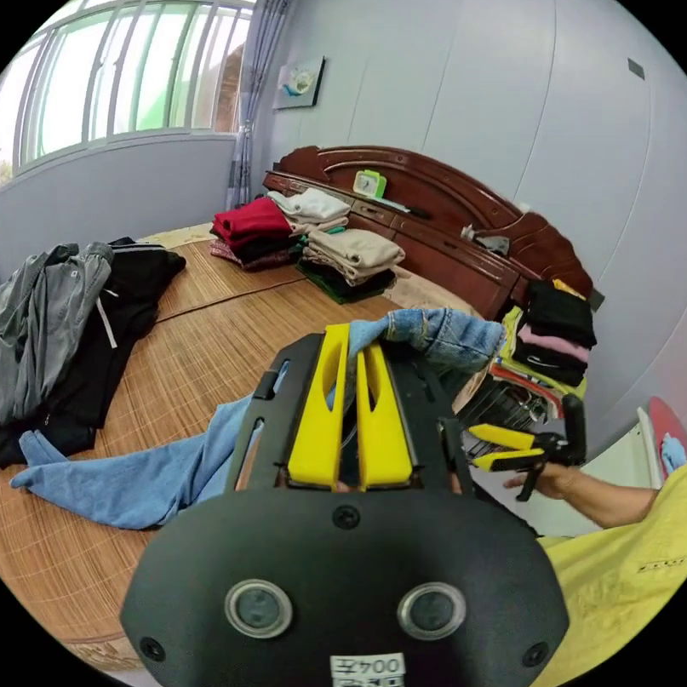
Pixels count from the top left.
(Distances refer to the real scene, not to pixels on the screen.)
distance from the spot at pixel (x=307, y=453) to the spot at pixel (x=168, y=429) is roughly 51.0 centimeters
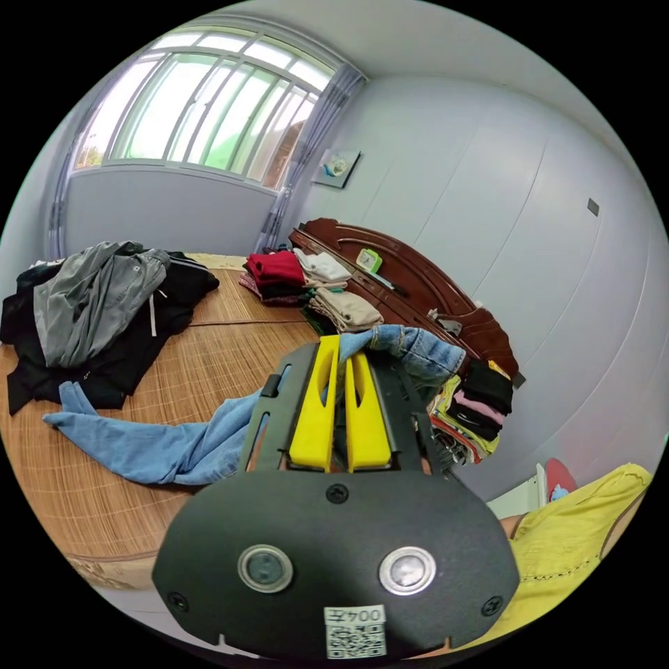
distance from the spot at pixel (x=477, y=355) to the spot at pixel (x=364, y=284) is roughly 83.3 centimeters
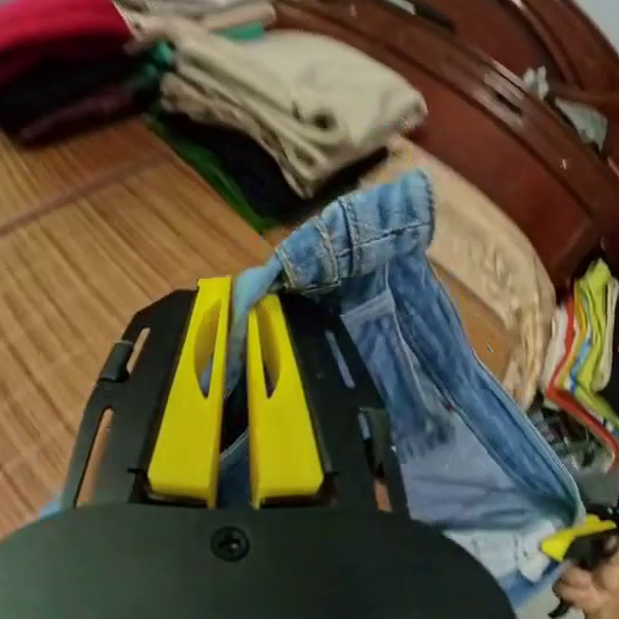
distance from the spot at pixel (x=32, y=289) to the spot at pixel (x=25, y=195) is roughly 16.2 centimeters
